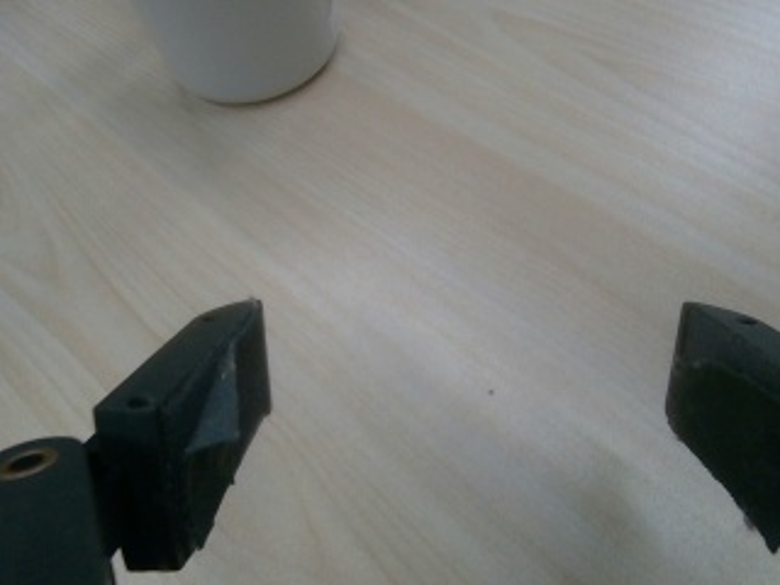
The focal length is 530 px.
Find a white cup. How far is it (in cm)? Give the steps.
Location: (244, 47)
Edge pixels: (162, 51), (332, 51)
Span in the image = 332 - 162 = 170 px
Actual span ≈ 6.3 cm
Distance from the camera = focal length · actual span / span in the image = 530 · 6.3 / 170 = 19.6 cm
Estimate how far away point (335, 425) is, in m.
0.14
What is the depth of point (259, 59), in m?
0.19
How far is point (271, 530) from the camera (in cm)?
13.0
